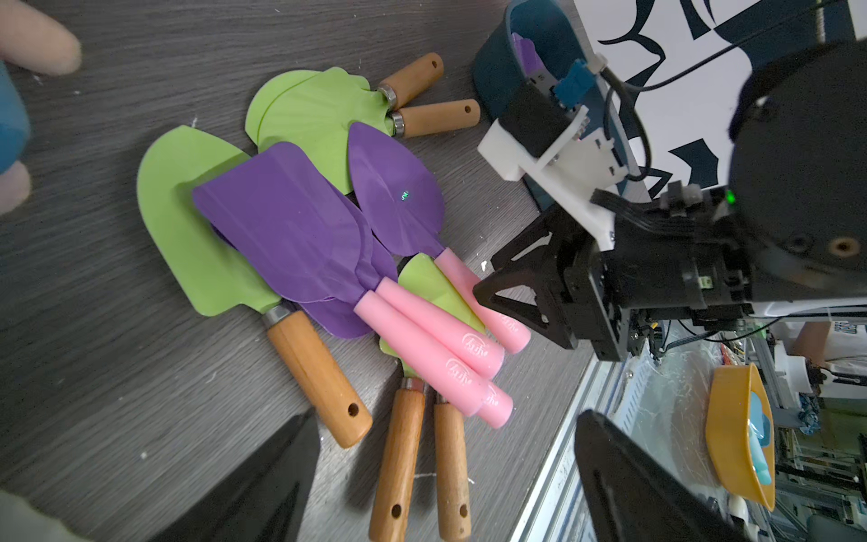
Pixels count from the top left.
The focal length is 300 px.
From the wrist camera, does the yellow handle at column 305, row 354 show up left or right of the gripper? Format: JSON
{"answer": "left"}
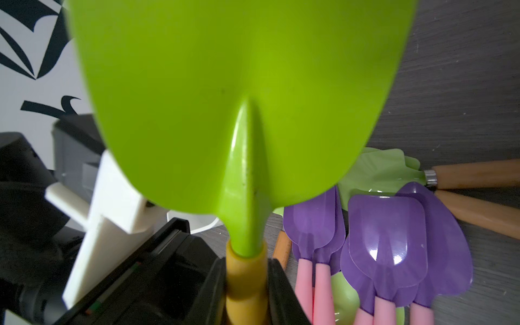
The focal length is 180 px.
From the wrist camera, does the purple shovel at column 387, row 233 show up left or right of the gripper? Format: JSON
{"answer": "right"}
